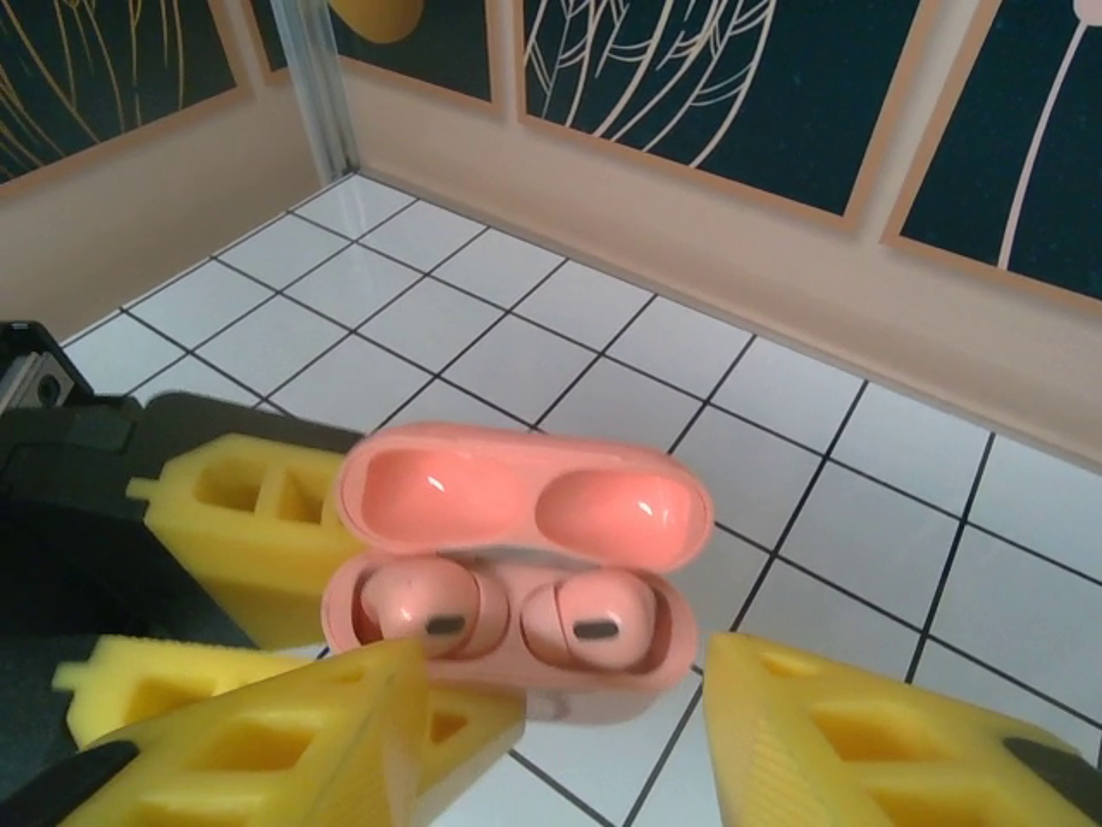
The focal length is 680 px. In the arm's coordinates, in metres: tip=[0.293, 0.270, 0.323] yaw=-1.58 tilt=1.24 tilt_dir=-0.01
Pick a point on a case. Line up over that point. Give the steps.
Case: pixel (519, 646)
Spot straight below the gripper: (565, 705)
Gap right in the picture ≈ -0.007 m
Gap up in the picture ≈ 0.008 m
Picture right, in the arm's axes = (cos(yaw), sin(yaw)) = (cos(-1.58), sin(-1.58)) = (-0.009, -1.000)
Picture up, in the arm's axes = (-sin(yaw), cos(yaw)) = (1.000, -0.009)
Move = gap right × picture right + gap up × picture up = -0.007 × (-0.009, -1.000) + 0.008 × (1.000, -0.009) = (0.008, 0.007) m
Goal = tip + move = (0.293, 0.270) + (0.008, 0.007) = (0.301, 0.277) m
Distance to move = √(0.008² + 0.007²) = 0.011 m
Already lined up (within 0.02 m)? 0.011 < 0.02, so yes
